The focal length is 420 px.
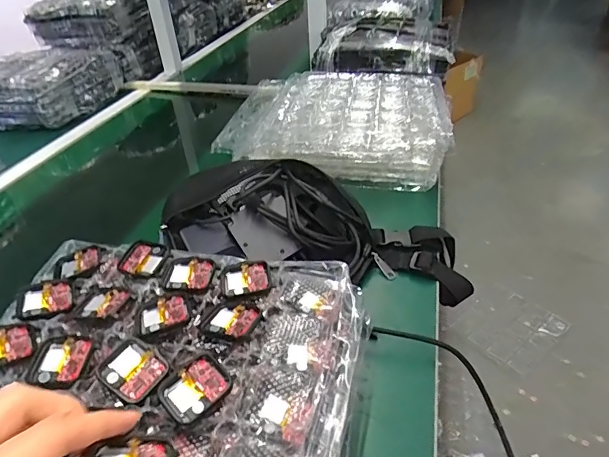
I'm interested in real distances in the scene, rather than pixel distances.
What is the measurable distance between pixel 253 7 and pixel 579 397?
1.950 m

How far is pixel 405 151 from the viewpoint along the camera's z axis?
26.55 inches

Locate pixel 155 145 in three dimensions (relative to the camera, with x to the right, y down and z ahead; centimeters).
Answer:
(-47.1, -26.3, 133.7)

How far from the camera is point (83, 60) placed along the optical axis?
1.007 metres

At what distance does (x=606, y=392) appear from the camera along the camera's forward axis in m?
1.120

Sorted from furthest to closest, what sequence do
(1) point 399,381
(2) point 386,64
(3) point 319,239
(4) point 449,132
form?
(2) point 386,64 > (4) point 449,132 > (3) point 319,239 > (1) point 399,381

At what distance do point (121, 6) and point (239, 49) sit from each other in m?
0.731

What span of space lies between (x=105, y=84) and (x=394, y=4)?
2.902 feet

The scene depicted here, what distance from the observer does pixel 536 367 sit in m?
1.160

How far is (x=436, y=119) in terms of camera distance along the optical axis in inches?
25.99

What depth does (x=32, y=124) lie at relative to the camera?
0.959 m

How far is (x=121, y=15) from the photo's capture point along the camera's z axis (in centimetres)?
112.3

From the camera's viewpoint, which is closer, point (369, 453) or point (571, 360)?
point (369, 453)

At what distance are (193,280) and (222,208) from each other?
207 millimetres

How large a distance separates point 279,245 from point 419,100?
41.8cm

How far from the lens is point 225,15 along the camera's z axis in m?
1.655

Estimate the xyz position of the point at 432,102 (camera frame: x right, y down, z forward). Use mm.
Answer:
(221, -217, 734)

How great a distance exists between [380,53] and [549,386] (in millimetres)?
966

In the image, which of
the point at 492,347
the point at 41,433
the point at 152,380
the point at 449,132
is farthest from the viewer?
the point at 492,347

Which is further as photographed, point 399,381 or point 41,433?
point 399,381

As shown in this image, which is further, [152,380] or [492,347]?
[492,347]

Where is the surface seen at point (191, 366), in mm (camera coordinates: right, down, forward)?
(-79, 97, 296)

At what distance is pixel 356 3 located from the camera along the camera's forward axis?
52.86 inches
